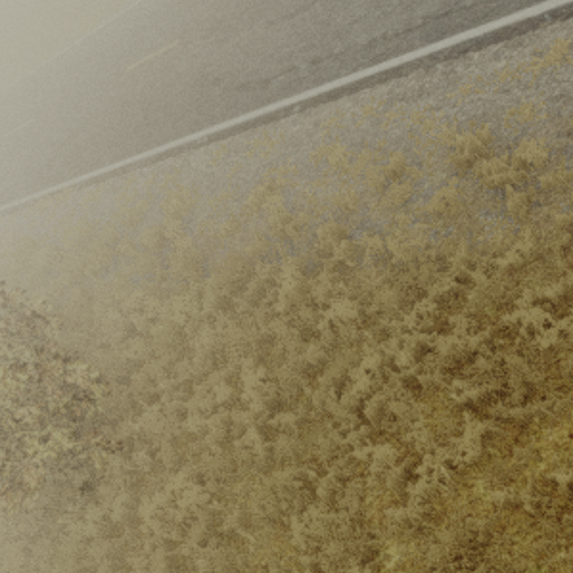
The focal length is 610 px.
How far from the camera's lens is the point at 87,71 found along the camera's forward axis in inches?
812

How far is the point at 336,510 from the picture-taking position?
7.37 m

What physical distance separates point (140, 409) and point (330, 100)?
21.2 ft

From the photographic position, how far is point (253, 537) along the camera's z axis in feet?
25.6

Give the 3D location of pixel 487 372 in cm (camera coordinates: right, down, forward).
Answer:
(222, 102, 701)

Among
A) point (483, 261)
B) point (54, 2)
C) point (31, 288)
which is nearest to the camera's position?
point (483, 261)

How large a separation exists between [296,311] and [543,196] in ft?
11.4

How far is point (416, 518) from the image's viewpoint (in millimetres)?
6480

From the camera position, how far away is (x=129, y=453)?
9.96 meters

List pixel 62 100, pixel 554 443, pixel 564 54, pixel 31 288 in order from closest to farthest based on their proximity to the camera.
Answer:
pixel 554 443 → pixel 564 54 → pixel 31 288 → pixel 62 100

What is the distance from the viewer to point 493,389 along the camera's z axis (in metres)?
7.01

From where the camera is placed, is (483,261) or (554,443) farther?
(483,261)

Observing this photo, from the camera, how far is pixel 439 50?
10.7m

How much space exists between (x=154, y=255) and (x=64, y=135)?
28.9ft

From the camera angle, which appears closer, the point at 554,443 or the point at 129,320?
the point at 554,443

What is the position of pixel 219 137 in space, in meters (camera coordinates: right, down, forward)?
(-1.47, -2.97, 13.63)

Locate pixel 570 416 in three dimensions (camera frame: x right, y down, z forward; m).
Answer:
(2.91, 1.40, 6.49)

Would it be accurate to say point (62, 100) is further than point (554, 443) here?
Yes

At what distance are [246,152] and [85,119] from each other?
7942 millimetres

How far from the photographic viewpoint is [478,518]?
21.0ft

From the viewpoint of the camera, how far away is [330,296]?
9.52 m

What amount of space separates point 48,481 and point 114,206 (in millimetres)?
7243

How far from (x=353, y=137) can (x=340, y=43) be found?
2363mm
